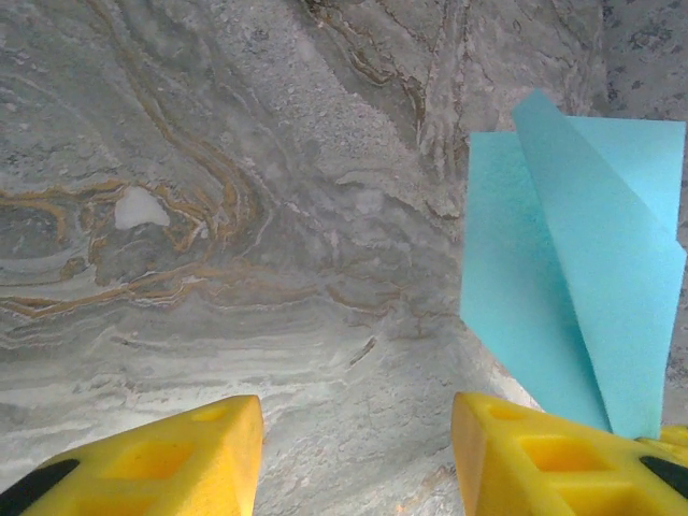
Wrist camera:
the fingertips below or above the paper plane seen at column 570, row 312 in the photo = below
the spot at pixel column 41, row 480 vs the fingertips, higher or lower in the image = lower
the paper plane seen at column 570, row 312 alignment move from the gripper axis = 4.2 inches right, 1.6 inches down
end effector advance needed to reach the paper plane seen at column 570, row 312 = 4.2 inches
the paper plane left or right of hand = right
